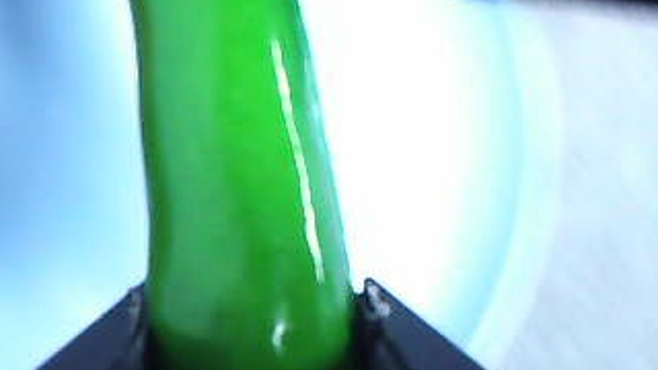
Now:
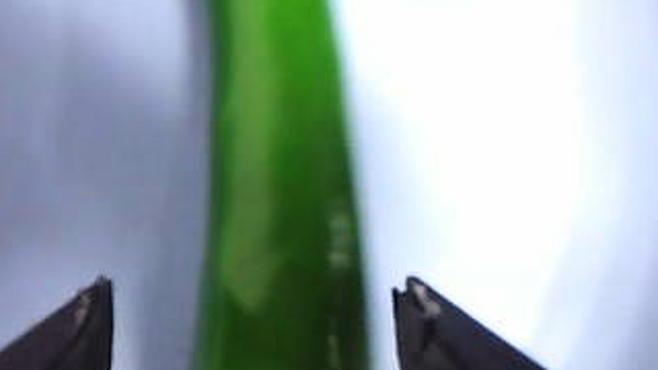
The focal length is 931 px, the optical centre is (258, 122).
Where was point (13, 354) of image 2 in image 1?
on the gripper
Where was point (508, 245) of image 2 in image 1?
hidden
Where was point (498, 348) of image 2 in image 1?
on the gripper
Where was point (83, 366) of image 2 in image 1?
on the gripper
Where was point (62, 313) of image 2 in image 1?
on the gripper
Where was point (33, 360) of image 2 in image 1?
on the gripper
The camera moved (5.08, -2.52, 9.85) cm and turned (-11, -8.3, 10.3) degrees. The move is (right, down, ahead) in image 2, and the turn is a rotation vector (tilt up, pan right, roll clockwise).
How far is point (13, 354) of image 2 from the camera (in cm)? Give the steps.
In image 1: it moves with the camera, so can't triangulate
Depth ≈ 10.6 cm
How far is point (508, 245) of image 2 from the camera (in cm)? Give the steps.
In image 1: hidden, so can't triangulate
Depth ≈ 23.1 cm
